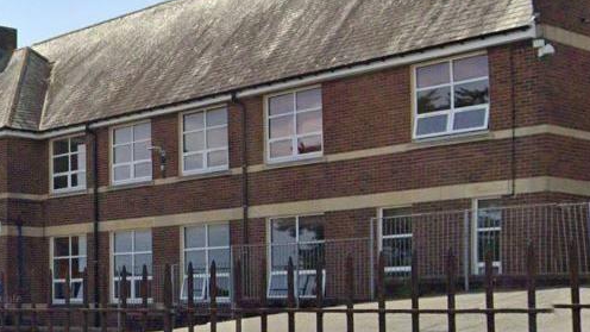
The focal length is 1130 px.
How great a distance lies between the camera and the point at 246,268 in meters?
25.2

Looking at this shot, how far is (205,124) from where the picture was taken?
2730cm

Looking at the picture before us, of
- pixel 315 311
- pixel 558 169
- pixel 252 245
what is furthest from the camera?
pixel 252 245

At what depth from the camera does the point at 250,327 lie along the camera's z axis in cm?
2027

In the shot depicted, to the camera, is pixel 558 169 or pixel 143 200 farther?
pixel 143 200

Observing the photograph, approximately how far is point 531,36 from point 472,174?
2823 mm

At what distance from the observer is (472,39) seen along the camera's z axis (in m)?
21.6

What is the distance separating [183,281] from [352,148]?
5590 millimetres

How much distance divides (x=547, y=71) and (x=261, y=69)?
727 centimetres

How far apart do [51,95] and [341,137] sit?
505 inches

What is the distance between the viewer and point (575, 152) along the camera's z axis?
2190 cm

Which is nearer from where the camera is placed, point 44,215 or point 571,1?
point 571,1

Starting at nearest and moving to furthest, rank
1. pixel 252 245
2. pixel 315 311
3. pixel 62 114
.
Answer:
pixel 315 311, pixel 252 245, pixel 62 114

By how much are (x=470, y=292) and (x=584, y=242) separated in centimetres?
223

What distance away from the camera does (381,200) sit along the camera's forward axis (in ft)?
76.0

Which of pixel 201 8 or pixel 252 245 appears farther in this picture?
pixel 201 8

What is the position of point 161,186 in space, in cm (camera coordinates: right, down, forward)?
(-335, 51, 2825)

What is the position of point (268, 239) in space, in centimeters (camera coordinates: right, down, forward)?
(-61, 166, 2556)

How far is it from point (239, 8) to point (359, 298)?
33.2 ft

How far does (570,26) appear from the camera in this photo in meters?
22.3

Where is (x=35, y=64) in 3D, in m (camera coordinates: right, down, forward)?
(-8.32, -3.23, 35.85)

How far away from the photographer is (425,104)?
22651 millimetres

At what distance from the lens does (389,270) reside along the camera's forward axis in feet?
75.5
